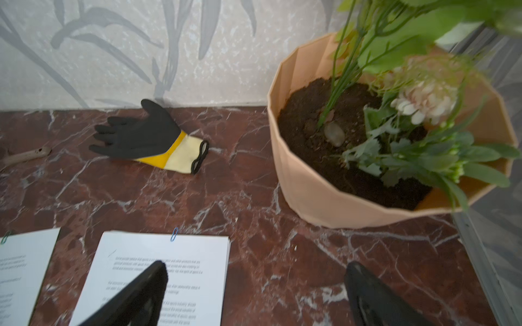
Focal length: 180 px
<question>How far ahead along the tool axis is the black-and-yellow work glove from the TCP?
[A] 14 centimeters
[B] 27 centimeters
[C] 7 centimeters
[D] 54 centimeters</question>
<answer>[B]</answer>
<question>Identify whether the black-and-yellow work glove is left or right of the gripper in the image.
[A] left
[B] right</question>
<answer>[A]</answer>
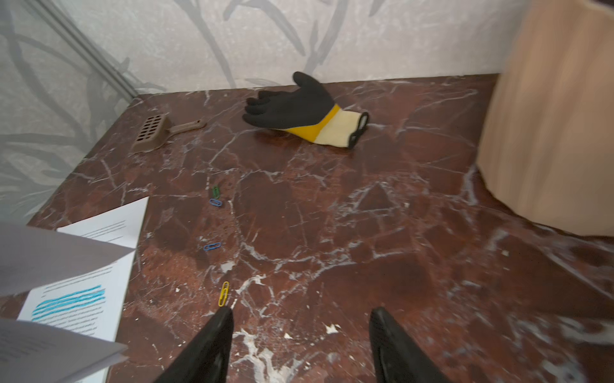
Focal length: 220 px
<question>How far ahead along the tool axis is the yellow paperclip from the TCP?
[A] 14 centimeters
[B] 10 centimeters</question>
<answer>[A]</answer>
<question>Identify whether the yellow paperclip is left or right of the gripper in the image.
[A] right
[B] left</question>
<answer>[B]</answer>
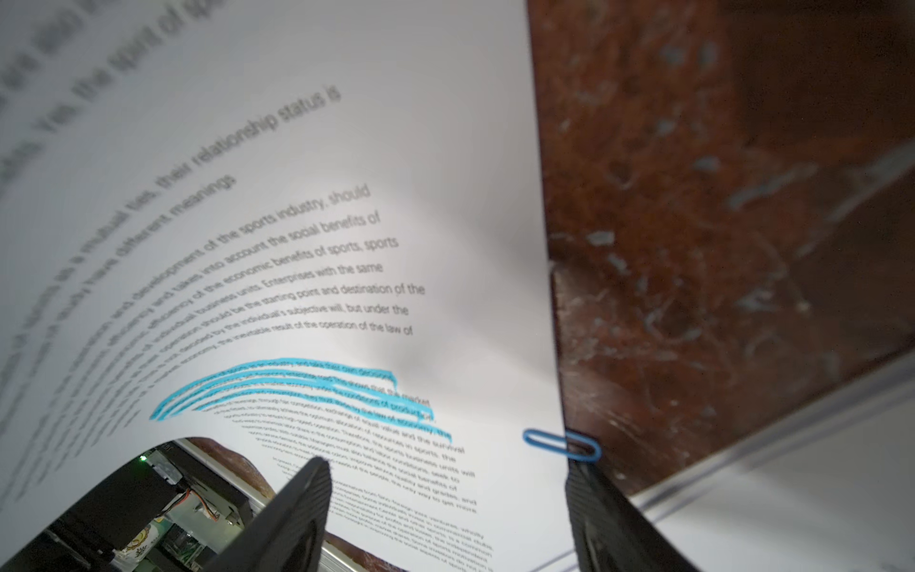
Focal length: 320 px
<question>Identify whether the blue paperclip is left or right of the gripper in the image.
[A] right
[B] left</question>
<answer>[A]</answer>
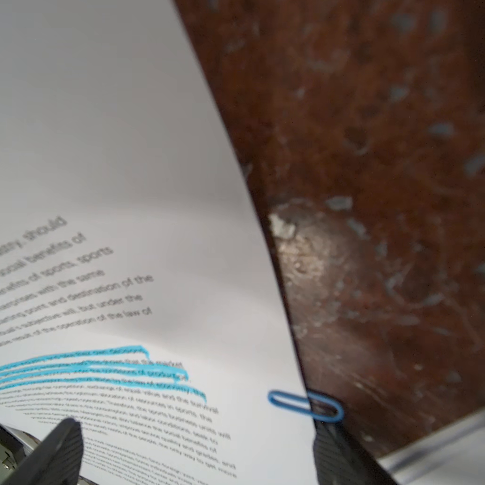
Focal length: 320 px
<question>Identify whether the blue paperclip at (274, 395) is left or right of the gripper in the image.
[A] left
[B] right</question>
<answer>[B]</answer>
